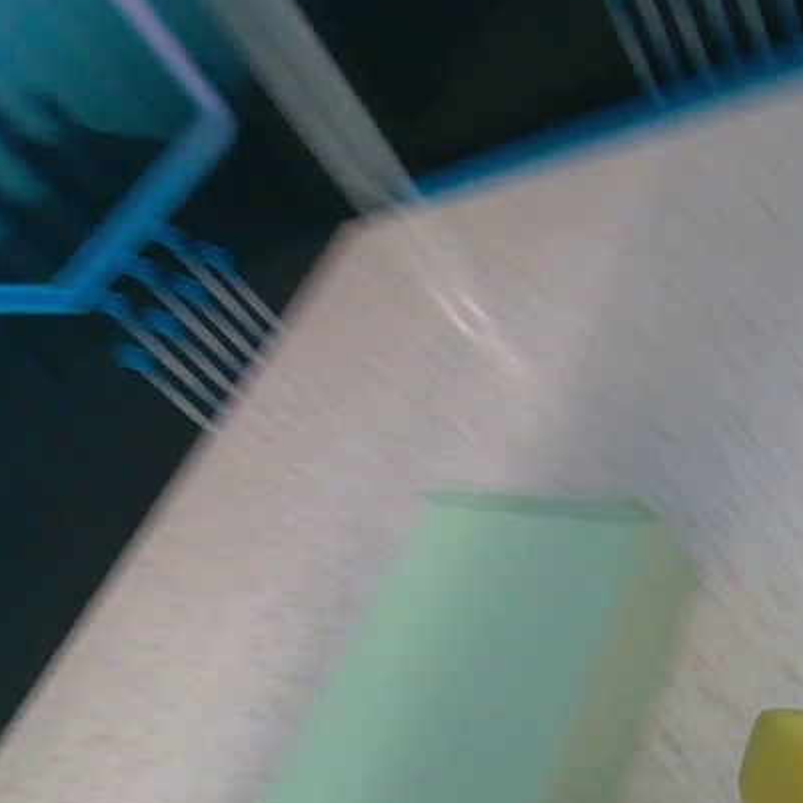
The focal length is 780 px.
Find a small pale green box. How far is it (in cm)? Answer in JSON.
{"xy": [450, 782], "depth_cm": 24.1}
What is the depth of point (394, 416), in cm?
46.9
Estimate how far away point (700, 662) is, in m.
0.260
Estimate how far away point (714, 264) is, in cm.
38.4
